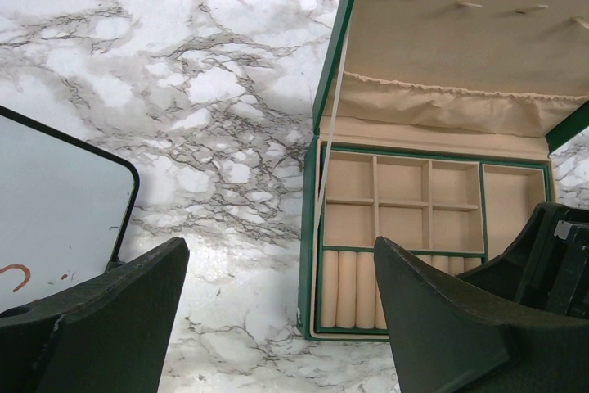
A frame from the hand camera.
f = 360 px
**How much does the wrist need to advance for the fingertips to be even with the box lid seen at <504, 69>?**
16.4cm

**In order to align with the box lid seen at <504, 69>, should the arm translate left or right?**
right

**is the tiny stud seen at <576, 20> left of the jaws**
nope

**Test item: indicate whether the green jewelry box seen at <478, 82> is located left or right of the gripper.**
right

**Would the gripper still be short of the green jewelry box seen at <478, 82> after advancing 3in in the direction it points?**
yep

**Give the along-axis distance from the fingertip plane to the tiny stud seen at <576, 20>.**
15.2cm

